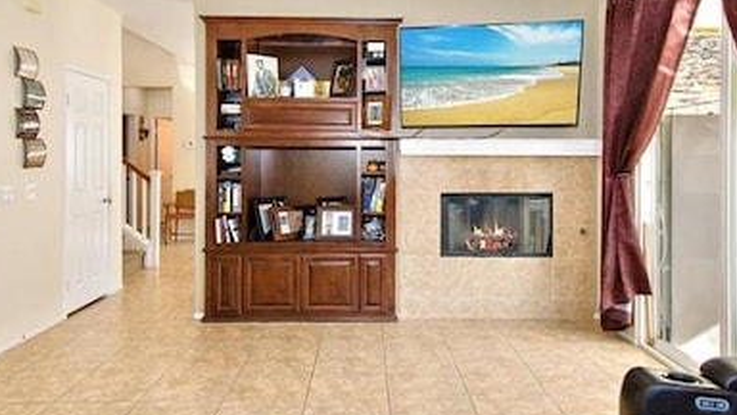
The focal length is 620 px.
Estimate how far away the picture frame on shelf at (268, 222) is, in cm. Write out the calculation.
Opposite edges: (269, 198), (269, 240)
True size ≈ 37.2 cm
Size in the image = 240 - 198 = 42 px
Distance = focal length × true size / size in the image = 620 × 37.2 / 42 = 549.1 cm
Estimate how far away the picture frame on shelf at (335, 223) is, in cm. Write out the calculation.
Opposite edges: (316, 220), (354, 220)
True size ≈ 33.0 cm
Size in the image = 354 - 316 = 38 px
Distance = focal length × true size / size in the image = 620 × 33.0 / 38 = 538.4 cm
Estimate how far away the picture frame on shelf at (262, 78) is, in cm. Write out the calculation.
Opposite edges: (262, 54), (262, 98)
True size ≈ 37.6 cm
Size in the image = 98 - 54 = 44 px
Distance = focal length × true size / size in the image = 620 × 37.6 / 44 = 529.8 cm
